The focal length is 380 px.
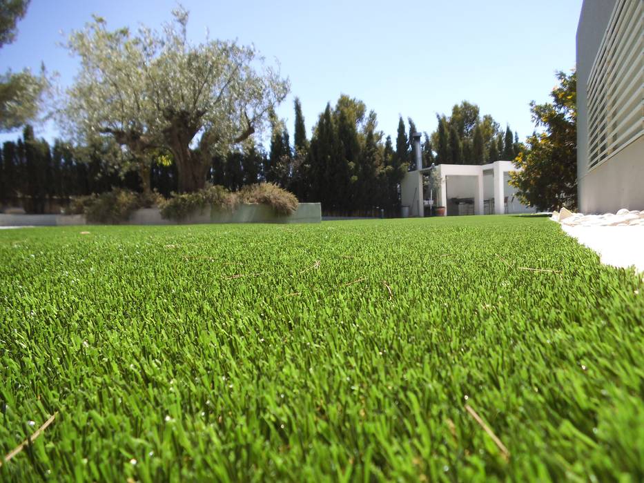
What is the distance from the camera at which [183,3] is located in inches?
625

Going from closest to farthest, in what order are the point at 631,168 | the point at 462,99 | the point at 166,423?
the point at 166,423, the point at 631,168, the point at 462,99

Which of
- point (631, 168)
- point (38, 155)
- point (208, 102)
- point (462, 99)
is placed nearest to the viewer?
point (631, 168)

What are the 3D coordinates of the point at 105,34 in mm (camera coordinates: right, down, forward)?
(-9439, -9033, 16672)

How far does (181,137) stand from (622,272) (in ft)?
56.0

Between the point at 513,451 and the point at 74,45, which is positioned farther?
the point at 74,45

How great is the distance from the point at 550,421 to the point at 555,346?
31cm

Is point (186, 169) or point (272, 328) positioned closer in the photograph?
point (272, 328)

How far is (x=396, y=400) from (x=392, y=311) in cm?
53

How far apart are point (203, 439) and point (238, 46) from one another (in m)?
17.7

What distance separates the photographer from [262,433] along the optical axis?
594mm

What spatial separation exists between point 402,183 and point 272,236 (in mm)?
25213

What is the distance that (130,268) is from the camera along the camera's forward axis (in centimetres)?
247

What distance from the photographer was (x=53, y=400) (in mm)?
747

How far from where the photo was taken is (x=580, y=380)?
23.6 inches

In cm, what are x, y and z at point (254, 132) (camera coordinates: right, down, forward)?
(-307, -496, 1736)

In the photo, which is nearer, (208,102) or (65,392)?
(65,392)

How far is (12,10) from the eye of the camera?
52.8 ft

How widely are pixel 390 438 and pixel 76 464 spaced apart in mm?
453

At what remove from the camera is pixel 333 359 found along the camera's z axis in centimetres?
81

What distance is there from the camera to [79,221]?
16.0 meters

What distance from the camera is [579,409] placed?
21.2 inches

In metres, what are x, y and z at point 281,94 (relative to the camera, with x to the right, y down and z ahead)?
(-1.79, -6.59, 17.11)
